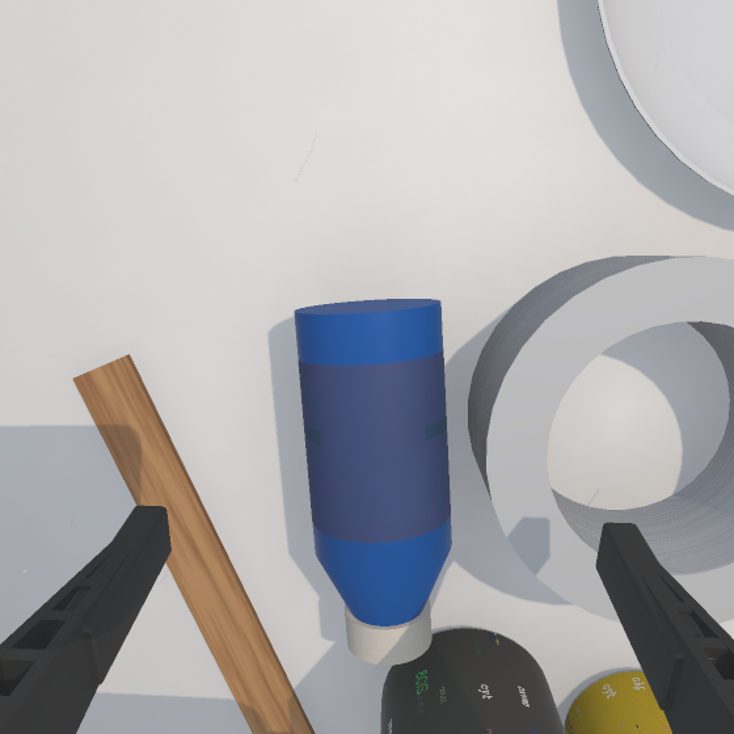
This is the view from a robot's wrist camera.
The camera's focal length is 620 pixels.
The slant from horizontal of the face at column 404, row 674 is 90 degrees.
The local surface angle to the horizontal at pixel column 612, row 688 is 90 degrees.
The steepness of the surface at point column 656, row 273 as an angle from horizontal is 0 degrees.
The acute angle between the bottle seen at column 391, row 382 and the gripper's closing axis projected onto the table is 85 degrees.
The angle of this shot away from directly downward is 11 degrees.
